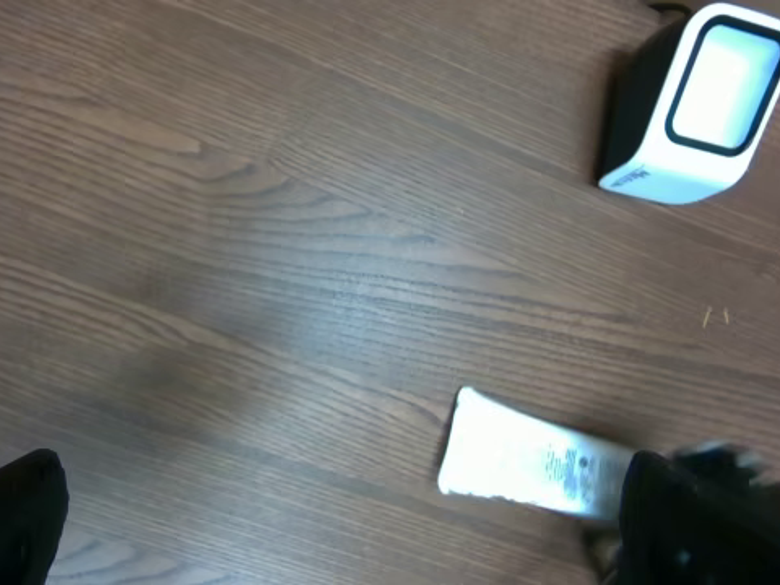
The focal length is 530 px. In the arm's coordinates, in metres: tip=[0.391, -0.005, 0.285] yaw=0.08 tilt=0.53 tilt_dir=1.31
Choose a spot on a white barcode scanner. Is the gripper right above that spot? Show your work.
White barcode scanner: at (702, 78)
Where the gripper would land: (253, 355)
Error right in the image ≈ 0.298 m
Error up in the image ≈ 0.195 m
Image right, in the arm's axes = (cos(yaw), sin(yaw)) = (cos(0.08), sin(0.08)) = (0.997, 0.080)
Image up, in the arm's axes = (-sin(yaw), cos(yaw)) = (-0.080, 0.997)
Move = error right * image right + error up * image up = 0.298 * (0.997, 0.080) + 0.195 * (-0.080, 0.997) = (0.282, 0.218) m
New position = tip + move = (0.391, -0.005) + (0.282, 0.218) = (0.673, 0.213) m
Length of the move = sqrt(0.282^2 + 0.218^2) = 0.356 m
Lined up (within 0.02 m)? 0.356 >= 0.02, so no
